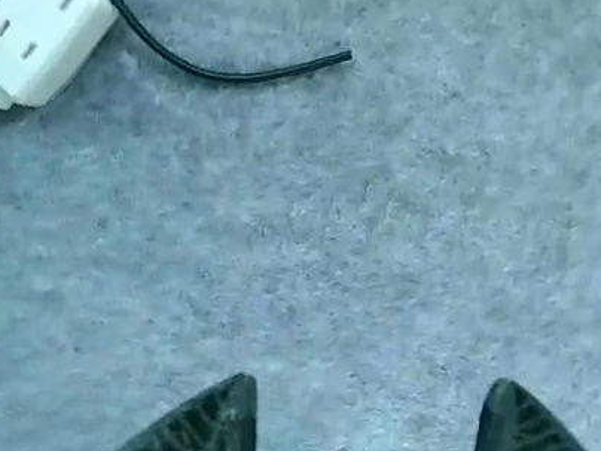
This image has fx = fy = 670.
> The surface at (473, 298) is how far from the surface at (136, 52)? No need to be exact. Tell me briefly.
Roughly 0.16 m in a straight line.
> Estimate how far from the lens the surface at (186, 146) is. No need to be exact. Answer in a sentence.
It's roughly 0.25 m from the lens.
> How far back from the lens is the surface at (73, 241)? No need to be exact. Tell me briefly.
Maybe 0.26 m.
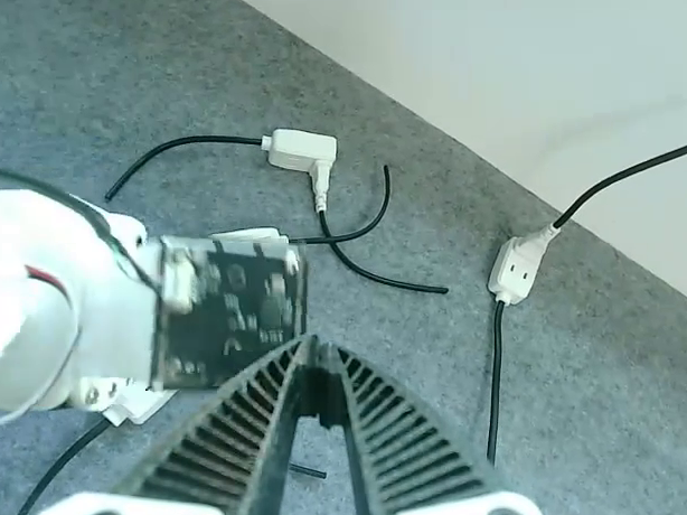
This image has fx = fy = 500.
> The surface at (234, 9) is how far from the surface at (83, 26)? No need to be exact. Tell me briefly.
Roughly 0.14 m in a straight line.
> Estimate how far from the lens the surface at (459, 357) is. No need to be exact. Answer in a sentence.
It's roughly 0.38 m from the lens.
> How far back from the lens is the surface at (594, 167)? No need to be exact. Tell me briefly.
Maybe 0.44 m.
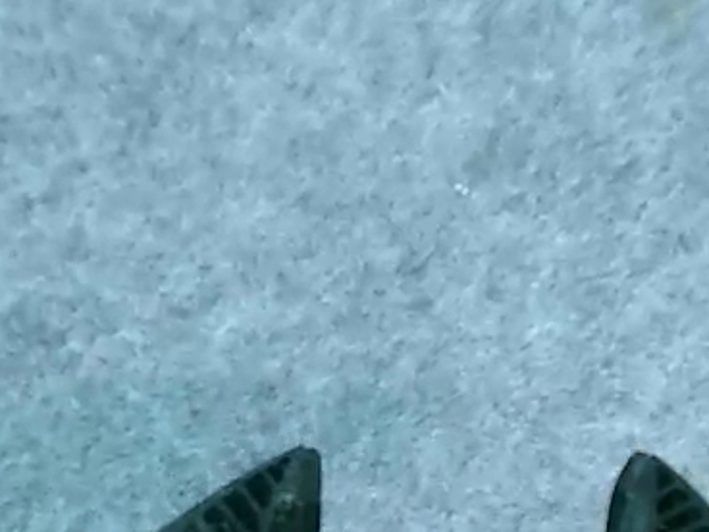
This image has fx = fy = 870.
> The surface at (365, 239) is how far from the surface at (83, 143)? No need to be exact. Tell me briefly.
Roughly 0.05 m in a straight line.
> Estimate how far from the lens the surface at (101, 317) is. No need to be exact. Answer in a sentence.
It's roughly 0.14 m from the lens.
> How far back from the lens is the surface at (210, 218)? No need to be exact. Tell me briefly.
Maybe 0.14 m.
